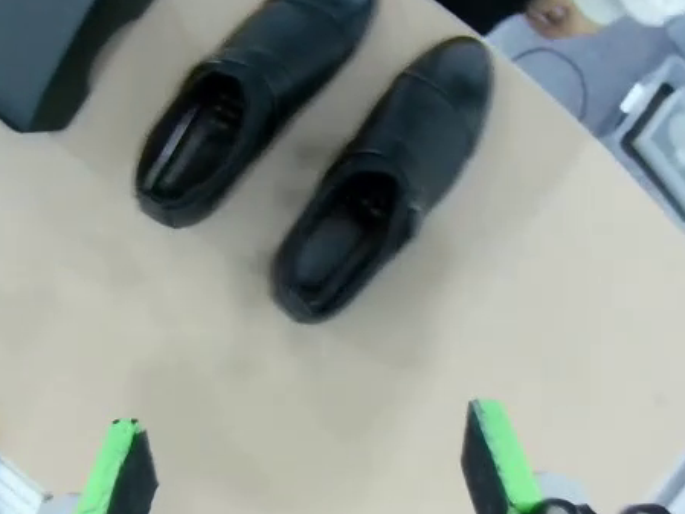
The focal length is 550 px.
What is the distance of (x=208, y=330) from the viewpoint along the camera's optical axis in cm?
46.3

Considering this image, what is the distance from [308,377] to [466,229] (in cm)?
18.7

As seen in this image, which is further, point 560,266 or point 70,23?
point 560,266

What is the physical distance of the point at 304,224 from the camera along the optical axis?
0.377m

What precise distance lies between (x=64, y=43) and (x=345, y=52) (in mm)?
218

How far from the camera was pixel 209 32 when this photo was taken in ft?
1.464

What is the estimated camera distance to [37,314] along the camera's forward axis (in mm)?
451

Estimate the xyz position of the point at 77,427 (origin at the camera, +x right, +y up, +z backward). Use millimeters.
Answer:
(-248, -159, -460)

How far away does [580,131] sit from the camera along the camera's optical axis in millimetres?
472

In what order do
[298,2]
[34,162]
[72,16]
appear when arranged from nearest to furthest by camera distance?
[72,16]
[298,2]
[34,162]

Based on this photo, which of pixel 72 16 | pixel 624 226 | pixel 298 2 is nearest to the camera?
pixel 72 16

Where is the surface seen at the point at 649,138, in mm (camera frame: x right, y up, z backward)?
(796, 318, -1264)

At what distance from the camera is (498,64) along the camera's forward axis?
463 millimetres

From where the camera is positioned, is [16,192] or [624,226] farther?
[624,226]

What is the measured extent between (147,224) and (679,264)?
0.509 meters

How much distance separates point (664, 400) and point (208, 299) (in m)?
0.466

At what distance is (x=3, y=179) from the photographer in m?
0.441

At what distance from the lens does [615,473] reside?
19.62 inches

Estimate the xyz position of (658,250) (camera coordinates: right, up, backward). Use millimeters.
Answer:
(312, 11, -485)

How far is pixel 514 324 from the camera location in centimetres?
48.0

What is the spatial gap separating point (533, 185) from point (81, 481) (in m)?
0.507

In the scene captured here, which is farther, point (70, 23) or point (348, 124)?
point (348, 124)

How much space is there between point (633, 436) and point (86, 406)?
54.4 centimetres
